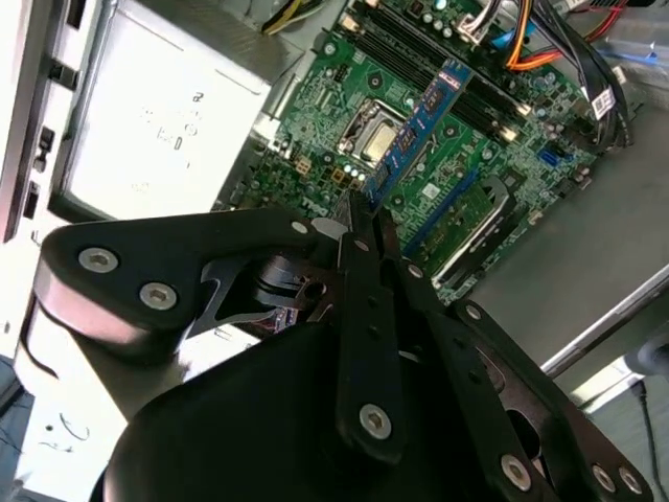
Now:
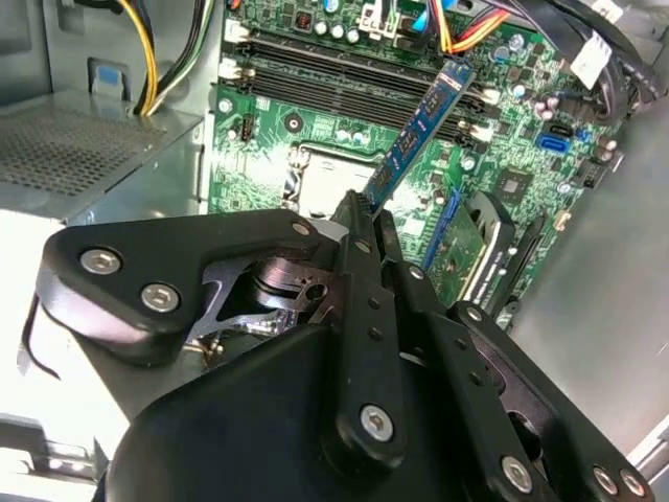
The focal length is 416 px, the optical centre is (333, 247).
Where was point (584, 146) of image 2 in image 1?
[567, 168]
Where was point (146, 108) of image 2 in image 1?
[272, 28]
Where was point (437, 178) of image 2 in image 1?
[462, 158]
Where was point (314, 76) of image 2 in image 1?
[404, 51]
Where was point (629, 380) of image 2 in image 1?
[557, 324]
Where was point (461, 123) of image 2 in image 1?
[494, 123]
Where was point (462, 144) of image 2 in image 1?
[491, 138]
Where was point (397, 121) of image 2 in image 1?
[451, 106]
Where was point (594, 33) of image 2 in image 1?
[609, 87]
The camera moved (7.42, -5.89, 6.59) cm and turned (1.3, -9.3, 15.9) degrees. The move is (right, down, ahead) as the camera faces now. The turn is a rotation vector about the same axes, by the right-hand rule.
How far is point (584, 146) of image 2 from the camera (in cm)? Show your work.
In image 1: (567, 168)
Lens distortion: small
Without the rotation = (567, 168) rotated by (-1.3, 9.3, -15.9) degrees = (629, 92)
Parallax in y = 92 - 146 = -54 px
Pixels from centre = 92 - 247 = -155 px
Depth = (focal length × move down - pixels from centre × move ahead) / parallax = (416 × (-5.89) - (-155) × 6.59) / (-54) = (-2450.24 - (-1021.45)) / (-54) = -1428.79 / (-54) = 26.5 cm
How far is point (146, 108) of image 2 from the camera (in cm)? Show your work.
In image 1: (272, 28)
Lens distortion: small
Without the rotation = (272, 28) rotated by (-1.3, 9.3, -15.9) degrees = (285, 59)
Parallax in x = 285 - 146 = 139 px
Pixels from centre = 285 - 333 = -48 px
Depth = (focal length × move right - pixels from centre × move ahead) / parallax = (416 × 7.42 - (-48) × 6.59) / 139 = (3086.72 - (-316.32)) / 139 = 3403.04 / 139 = 24.5 cm
